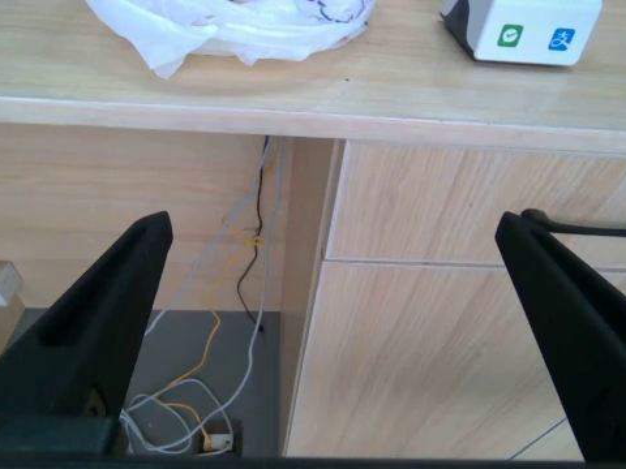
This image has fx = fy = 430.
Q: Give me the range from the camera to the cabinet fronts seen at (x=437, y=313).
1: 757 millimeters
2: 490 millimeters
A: 2
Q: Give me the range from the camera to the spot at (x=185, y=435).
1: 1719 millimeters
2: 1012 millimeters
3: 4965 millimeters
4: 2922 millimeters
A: 2
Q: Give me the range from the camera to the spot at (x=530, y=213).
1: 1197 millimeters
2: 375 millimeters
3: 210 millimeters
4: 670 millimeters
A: 2
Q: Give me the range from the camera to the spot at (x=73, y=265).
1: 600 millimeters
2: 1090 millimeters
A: 2
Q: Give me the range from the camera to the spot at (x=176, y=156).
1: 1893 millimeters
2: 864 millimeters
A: 2
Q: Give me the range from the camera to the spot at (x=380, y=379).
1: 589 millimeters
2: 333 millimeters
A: 1
